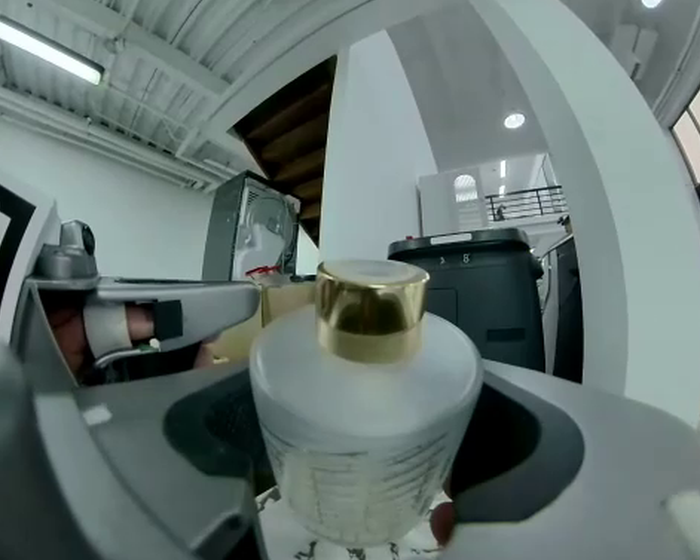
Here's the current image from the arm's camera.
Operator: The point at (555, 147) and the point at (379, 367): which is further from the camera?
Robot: the point at (555, 147)
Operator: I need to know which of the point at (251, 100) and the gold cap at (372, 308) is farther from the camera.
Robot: the point at (251, 100)
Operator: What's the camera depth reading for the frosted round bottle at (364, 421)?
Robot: 62 mm
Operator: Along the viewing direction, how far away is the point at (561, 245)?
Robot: 700 mm
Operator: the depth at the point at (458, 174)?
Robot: 1588 mm
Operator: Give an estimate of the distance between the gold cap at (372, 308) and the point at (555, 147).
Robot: 734 mm
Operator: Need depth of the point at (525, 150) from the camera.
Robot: 3793 mm
